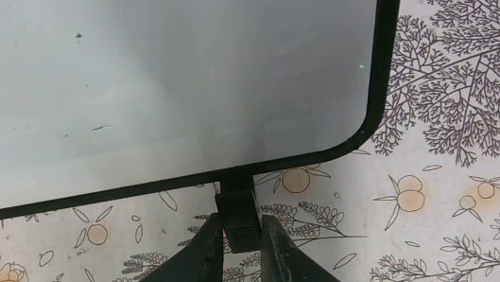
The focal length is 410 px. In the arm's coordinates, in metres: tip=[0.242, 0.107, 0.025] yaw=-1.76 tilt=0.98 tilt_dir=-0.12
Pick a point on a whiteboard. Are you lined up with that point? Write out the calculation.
Whiteboard: pixel (65, 70)
Where the gripper would land if lowered vertically: (243, 225)
Offset right in the image: about -0.037 m
Offset up in the image: about 0.039 m
Image right, in the arm's axes = (cos(yaw), sin(yaw)) = (cos(-1.76), sin(-1.76)) = (-0.188, -0.982)
Image up, in the arm's axes = (-sin(yaw), cos(yaw)) = (0.982, -0.188)
Move = offset right * image right + offset up * image up = -0.037 * (-0.188, -0.982) + 0.039 * (0.982, -0.188) = (0.045, 0.029) m
Target = tip + move = (0.242, 0.107) + (0.045, 0.029) = (0.287, 0.136) m
Length of the move = sqrt(0.045^2 + 0.029^2) = 0.054 m
Lined up (within 0.02 m)? 0.054 >= 0.02, so no
